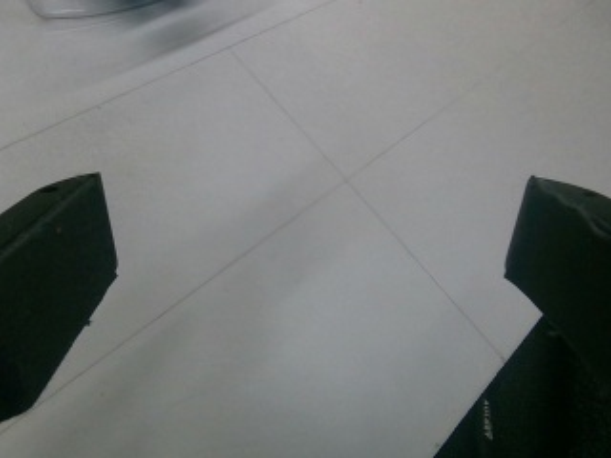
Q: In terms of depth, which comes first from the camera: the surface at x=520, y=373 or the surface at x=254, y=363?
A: the surface at x=254, y=363
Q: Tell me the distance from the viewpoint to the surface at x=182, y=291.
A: approx. 16.0 centimeters
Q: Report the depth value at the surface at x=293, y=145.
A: approx. 20.0 centimeters
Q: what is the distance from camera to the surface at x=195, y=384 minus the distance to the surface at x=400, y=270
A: approx. -4.2 centimeters
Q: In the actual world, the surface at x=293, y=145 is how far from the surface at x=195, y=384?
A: approx. 11.5 centimeters
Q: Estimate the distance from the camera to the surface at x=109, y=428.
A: approx. 13.6 centimeters
